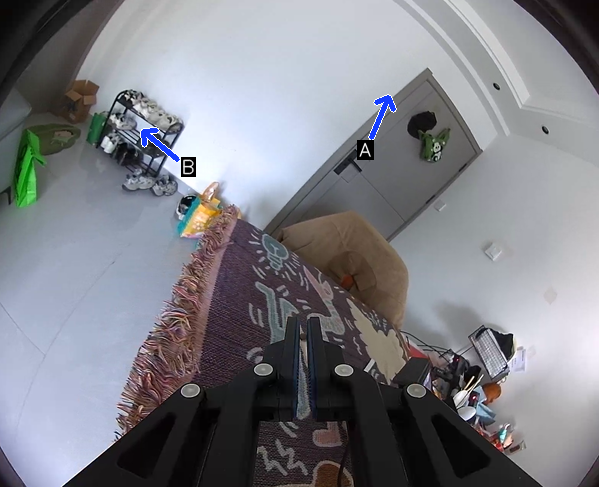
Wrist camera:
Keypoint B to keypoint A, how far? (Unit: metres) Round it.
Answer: ~1.8 m
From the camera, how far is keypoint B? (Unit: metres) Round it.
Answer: ~1.3 m
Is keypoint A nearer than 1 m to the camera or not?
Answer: no
